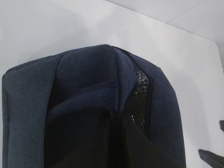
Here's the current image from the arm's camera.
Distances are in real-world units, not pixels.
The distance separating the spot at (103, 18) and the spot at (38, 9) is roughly 5.8 inches.
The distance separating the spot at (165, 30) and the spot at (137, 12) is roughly 4.8 inches.
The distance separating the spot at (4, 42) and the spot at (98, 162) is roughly 11.3 inches.
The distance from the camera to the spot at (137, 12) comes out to 19.2 inches.
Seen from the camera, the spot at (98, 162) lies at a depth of 2.5 inches.
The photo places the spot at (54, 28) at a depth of 13.2 inches.
